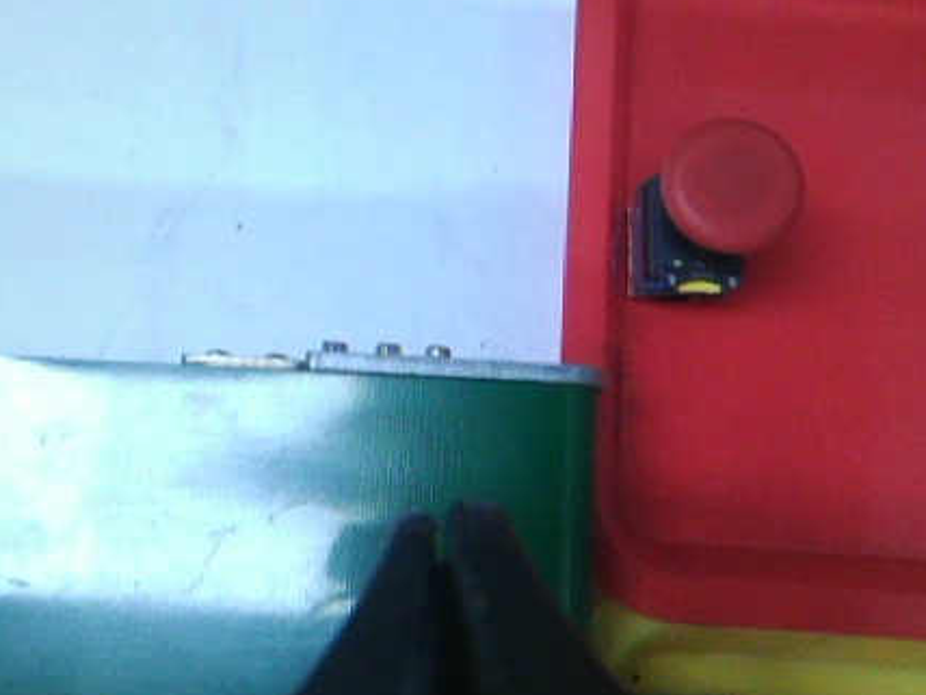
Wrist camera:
1. Vertically in the image, from the red tray @ 881,442 to the red button: up or down?
up
2. Looking at this image, is the red button too wide for a gripper whose fingers open to 80 millimetres?
no
3. which way does the red tray @ 881,442 need to move to get to the red button? left or right?
left
